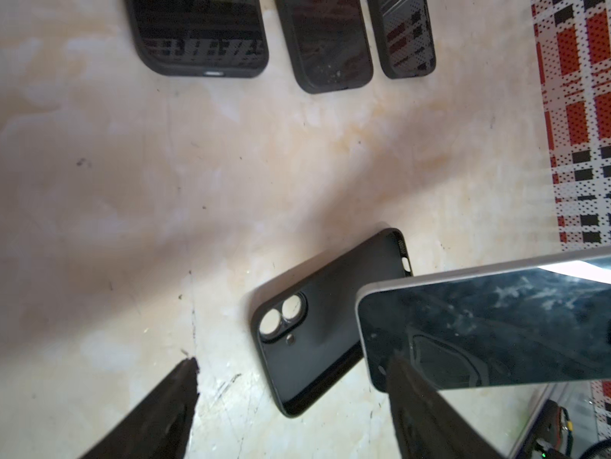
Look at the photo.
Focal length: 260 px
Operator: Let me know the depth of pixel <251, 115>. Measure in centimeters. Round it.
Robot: ~16cm
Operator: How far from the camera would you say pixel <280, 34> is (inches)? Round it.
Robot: ~7in
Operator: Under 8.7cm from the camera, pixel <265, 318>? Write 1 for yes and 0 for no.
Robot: 0
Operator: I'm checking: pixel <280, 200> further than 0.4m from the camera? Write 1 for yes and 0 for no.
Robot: 0
